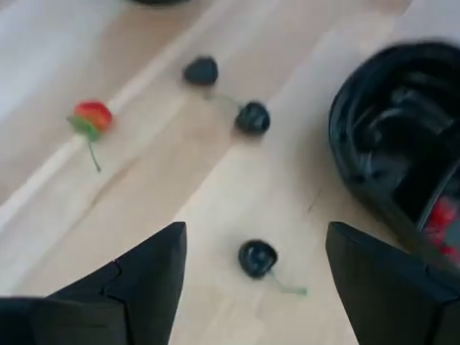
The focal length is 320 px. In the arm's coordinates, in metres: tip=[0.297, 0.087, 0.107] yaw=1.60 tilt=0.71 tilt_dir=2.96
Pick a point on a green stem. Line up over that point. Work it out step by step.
Green stem: at (91, 133)
Going straight down, the gripper lands at: (205, 267)
Gap right in the image ≈ -0.082 m
Gap up in the image ≈ 0.088 m
Image right, in the arm's axes = (cos(yaw), sin(yaw)) = (cos(1.60), sin(1.60)) = (-0.029, 1.000)
Image up, in the arm's axes = (-sin(yaw), cos(yaw)) = (-1.000, -0.029)
Move = gap right × image right + gap up × image up = -0.082 × (-0.029, 1.000) + 0.088 × (-1.000, -0.029) = (-0.086, -0.085) m
Goal = tip + move = (0.297, 0.087) + (-0.086, -0.085) = (0.211, 0.002) m
Length of the move = √((-0.086)² + (-0.085)²) = 0.121 m
Lined up already (within 0.02 m)? 0.121 ≥ 0.02, so no
